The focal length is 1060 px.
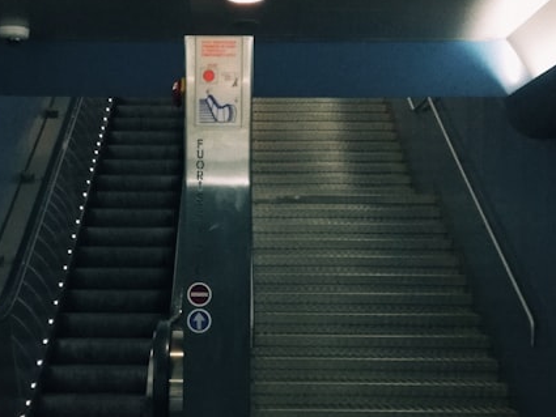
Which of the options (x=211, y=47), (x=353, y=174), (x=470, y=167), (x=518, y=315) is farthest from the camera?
(x=353, y=174)

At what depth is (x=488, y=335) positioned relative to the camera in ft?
28.6

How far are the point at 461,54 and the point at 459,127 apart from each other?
2.20 meters

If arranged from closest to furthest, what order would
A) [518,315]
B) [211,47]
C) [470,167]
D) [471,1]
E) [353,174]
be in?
[211,47] < [471,1] < [518,315] < [470,167] < [353,174]

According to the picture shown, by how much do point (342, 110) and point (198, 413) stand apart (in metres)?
9.59

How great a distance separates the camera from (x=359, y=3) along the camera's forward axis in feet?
21.5

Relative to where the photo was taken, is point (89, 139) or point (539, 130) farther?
point (89, 139)

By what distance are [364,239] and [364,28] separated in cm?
312

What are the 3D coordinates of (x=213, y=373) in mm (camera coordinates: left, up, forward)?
(209, -537, 3417)

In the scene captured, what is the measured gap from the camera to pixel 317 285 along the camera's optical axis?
30.7ft

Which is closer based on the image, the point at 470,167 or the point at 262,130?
the point at 470,167

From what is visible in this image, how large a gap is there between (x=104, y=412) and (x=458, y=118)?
4297 mm

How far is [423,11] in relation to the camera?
6.78m

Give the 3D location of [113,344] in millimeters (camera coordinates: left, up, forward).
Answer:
(1324, -1092, 8389)

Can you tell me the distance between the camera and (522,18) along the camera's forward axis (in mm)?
7116

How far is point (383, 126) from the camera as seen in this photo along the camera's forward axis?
12.4m

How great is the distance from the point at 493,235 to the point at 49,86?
3.66 meters

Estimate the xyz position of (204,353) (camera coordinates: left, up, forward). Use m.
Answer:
(0.24, -0.47, 3.42)

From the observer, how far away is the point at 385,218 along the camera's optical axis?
10.3 m

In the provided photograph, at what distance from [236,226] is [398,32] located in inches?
165

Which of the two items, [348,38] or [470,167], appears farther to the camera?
[470,167]

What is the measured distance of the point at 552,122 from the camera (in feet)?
22.0

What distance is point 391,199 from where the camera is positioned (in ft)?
34.7
